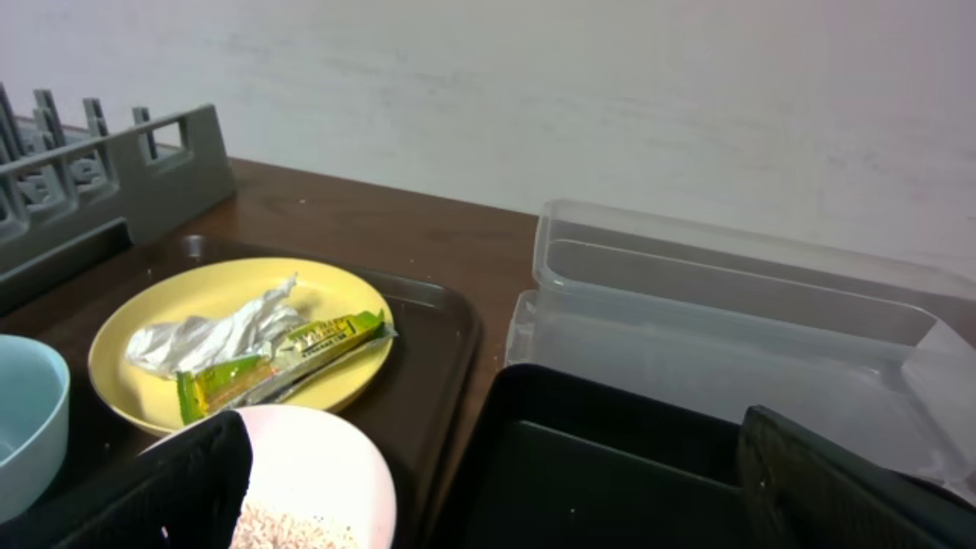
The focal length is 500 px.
Q: What is the depth gap between the gripper fingertips and the black tray at (x=401, y=410), along the approach direction only? Use a full sentence.
A: Depth-wise, along the approach, the black tray at (x=401, y=410) lies in front of the fingers by 17.8 cm.
Q: How far is the rice from my fingertips? Tell me briefly.
A: Straight-line range from the fingertips to the rice: 18.8 cm.
Q: How far in front of the end effector tip, along its axis, is the yellow plate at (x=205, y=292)? Use a full sentence.
A: In the pointing direction, the distance still to close between the jaws and the yellow plate is 25.9 cm.
